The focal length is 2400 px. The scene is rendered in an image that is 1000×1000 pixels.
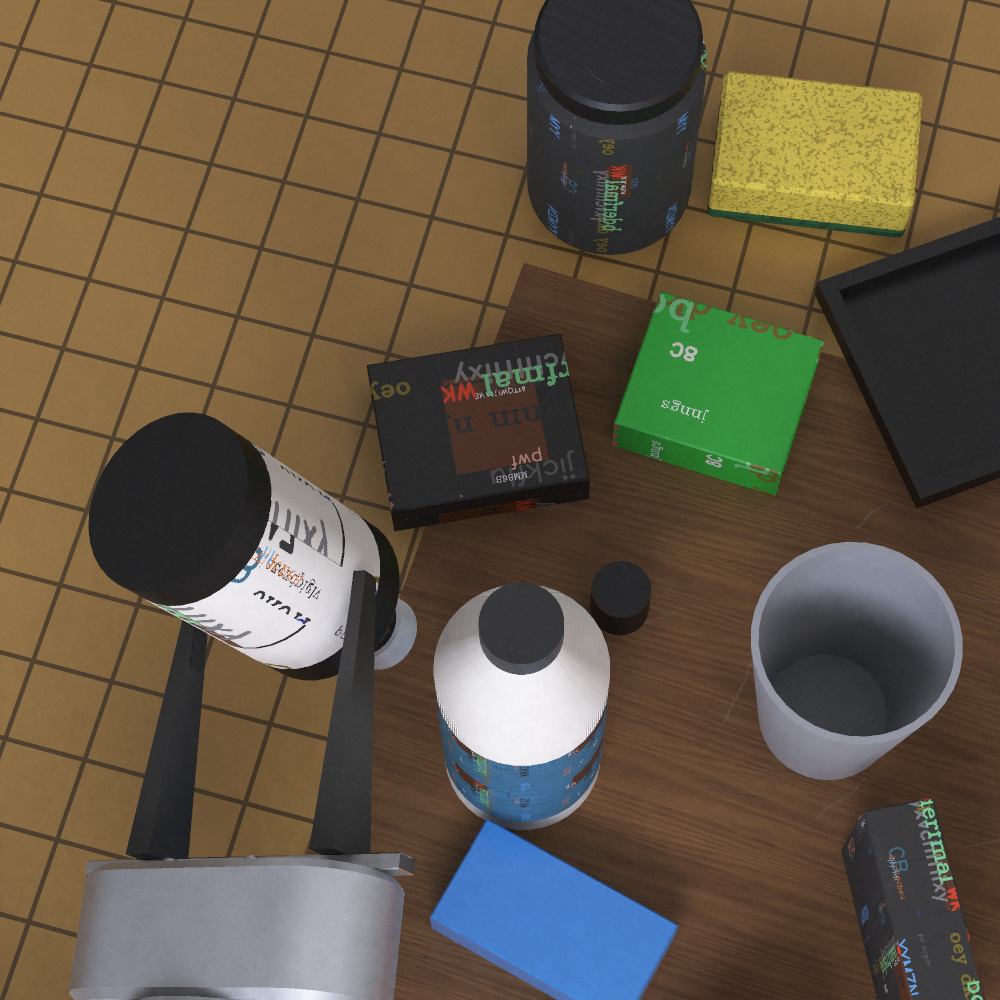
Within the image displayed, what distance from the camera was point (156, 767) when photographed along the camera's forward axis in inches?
34.58

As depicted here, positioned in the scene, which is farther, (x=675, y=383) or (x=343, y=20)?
(x=343, y=20)

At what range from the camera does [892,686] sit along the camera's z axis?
3.261ft

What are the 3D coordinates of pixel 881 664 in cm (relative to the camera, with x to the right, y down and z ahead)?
(15.8, 6.8, 99.6)

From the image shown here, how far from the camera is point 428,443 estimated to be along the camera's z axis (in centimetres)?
102.7

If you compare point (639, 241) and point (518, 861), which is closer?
point (518, 861)

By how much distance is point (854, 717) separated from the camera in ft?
3.295

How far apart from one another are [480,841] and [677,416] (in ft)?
0.664

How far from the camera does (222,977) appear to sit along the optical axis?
0.810 m

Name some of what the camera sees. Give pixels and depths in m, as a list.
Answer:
- box (717,393): 1.032 m
- cup (850,656): 1.010 m

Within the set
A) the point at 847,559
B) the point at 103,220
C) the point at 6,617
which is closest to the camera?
the point at 847,559

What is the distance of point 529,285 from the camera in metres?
1.081

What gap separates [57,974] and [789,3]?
0.553m

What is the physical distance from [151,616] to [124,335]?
13.3 centimetres

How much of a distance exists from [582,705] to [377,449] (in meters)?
0.221

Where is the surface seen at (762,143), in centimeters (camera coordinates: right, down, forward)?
(11.7, -15.8, 106.8)

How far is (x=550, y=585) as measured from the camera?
1.031m

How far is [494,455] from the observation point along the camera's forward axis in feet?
3.363
